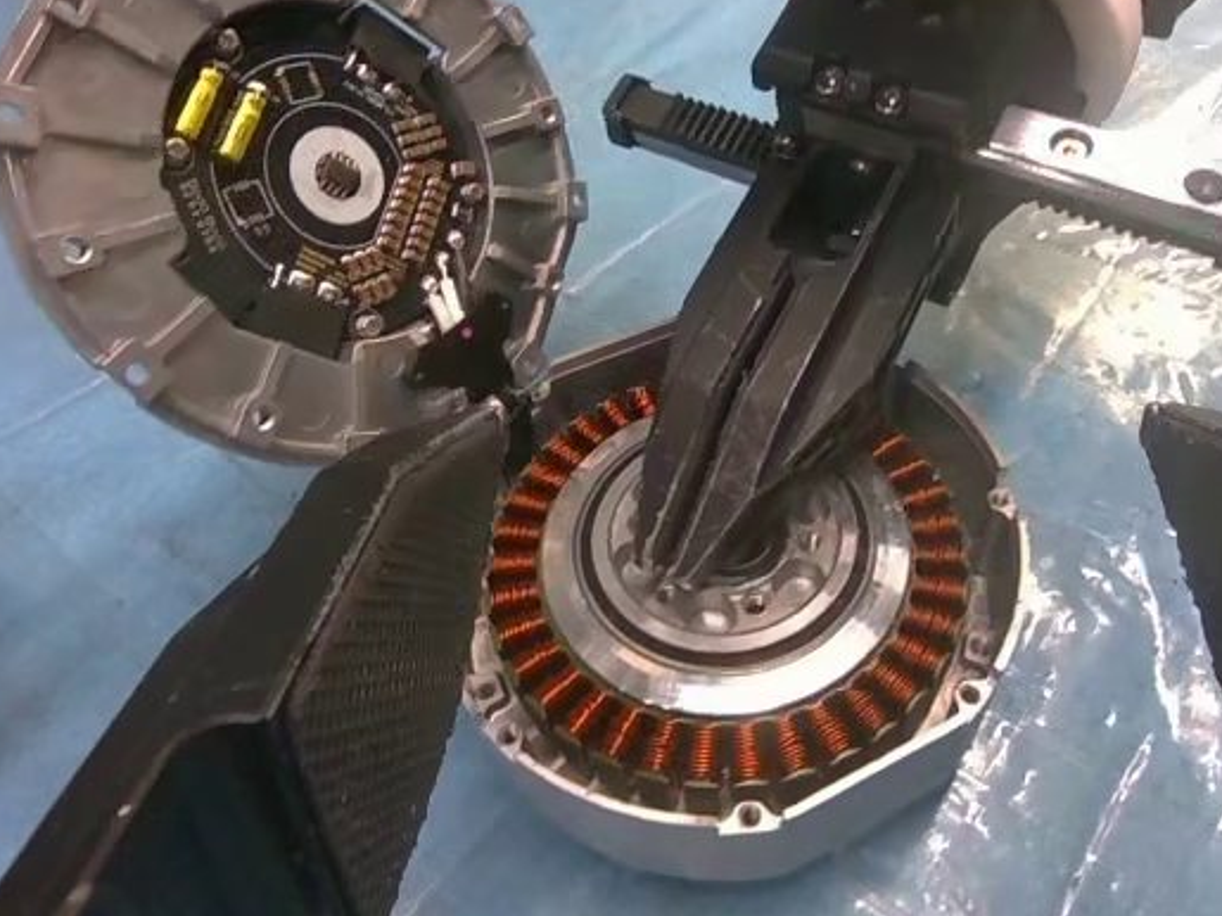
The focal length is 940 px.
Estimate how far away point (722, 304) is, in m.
0.14
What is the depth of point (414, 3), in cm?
15.0
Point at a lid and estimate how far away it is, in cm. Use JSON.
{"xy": [129, 233], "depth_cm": 12.6}
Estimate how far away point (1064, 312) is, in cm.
22.8
